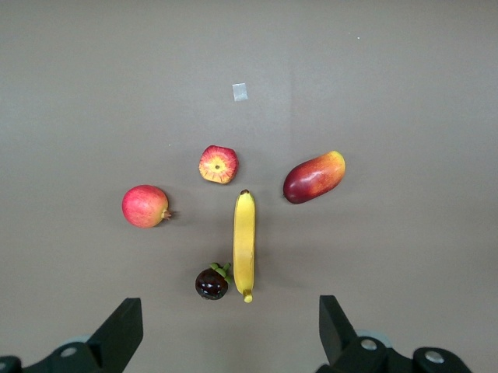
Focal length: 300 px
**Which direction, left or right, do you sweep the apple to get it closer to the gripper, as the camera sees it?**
Right.

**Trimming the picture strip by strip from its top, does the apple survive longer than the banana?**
No.

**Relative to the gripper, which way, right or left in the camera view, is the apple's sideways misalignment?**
Left.

